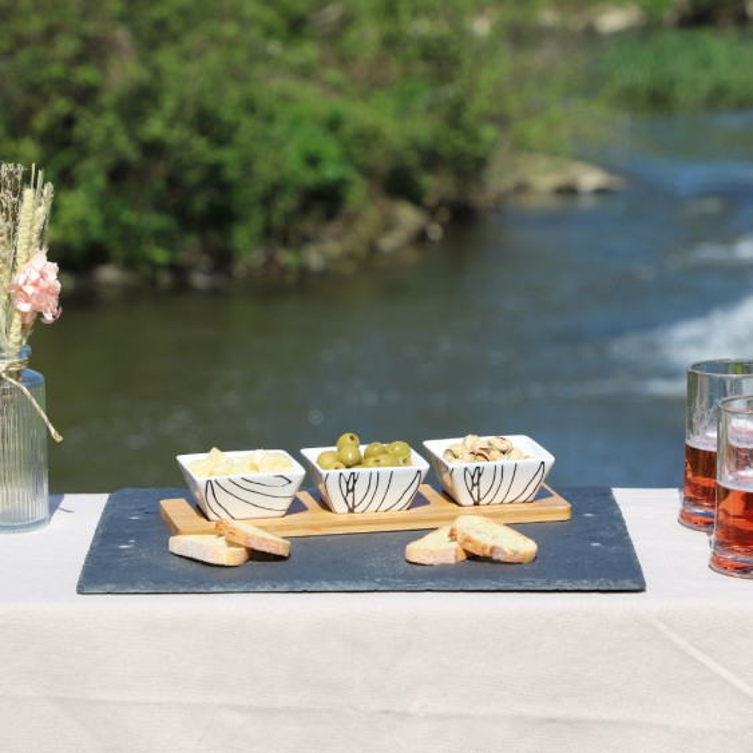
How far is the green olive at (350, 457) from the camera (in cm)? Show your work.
Endpoints: (346, 444), (354, 466)
True span ≈ 4.0 cm
Span in the image = √((354 − 346)² + (466 − 444)²) = 23 px
Focal length ≈ 1460 px
Distance = focal length × true span ÷ span in the image = 1460 × 4.0 ÷ 23 = 253.9 cm
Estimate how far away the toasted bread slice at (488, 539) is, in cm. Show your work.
Endpoints: (450, 530), (537, 550)
True span ≈ 14.0 cm
Span in the image = √((537 − 450)² + (550 − 530)²) = 89 px
Distance = focal length × true span ÷ span in the image = 1460 × 14.0 ÷ 89 = 229.7 cm
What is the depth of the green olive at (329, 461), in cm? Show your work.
Endpoints: (316, 463), (341, 463)
True span ≈ 4.2 cm
Span in the image = 341 − 316 = 25 px
Distance = focal length × true span ÷ span in the image = 1460 × 4.2 ÷ 25 = 245.3 cm
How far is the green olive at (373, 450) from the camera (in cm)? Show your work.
Endpoints: (364, 451), (386, 449)
True span ≈ 3.7 cm
Span in the image = √((386 − 364)² + (451 − 449)²) = 22 px
Distance = focal length × true span ÷ span in the image = 1460 × 3.7 ÷ 22 = 245.5 cm
